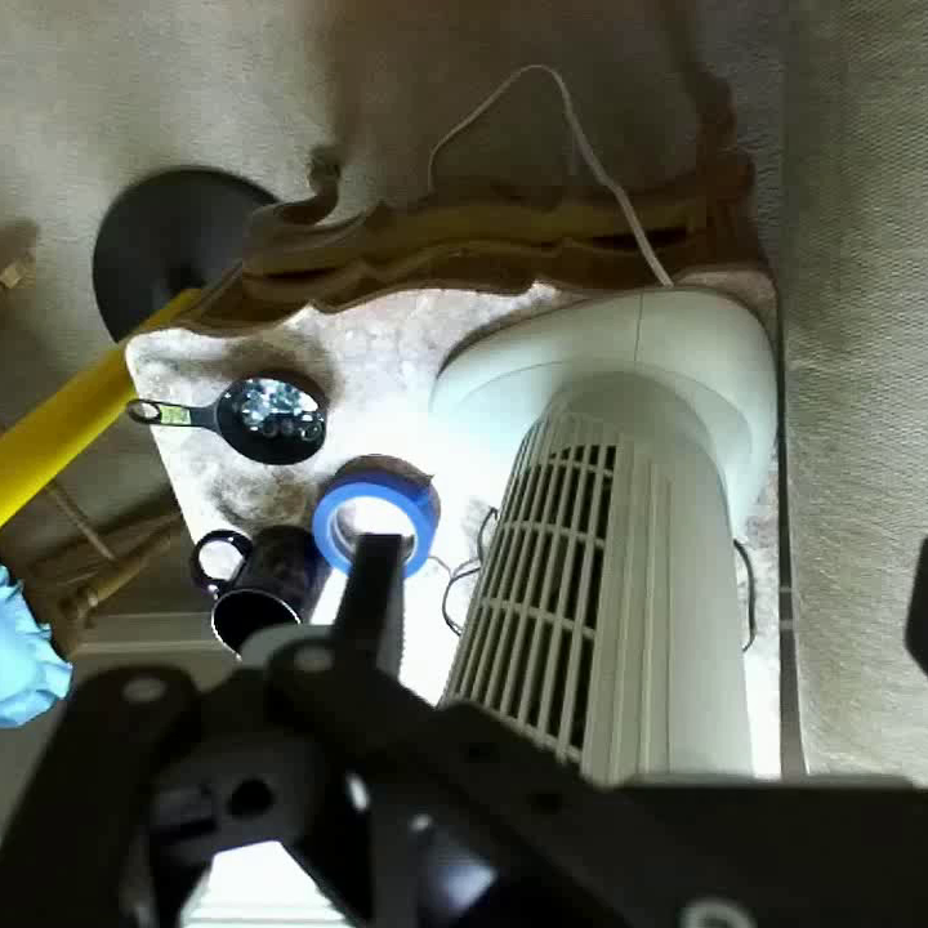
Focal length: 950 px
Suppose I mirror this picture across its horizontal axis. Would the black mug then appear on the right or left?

Left.

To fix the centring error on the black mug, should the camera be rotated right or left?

Left.

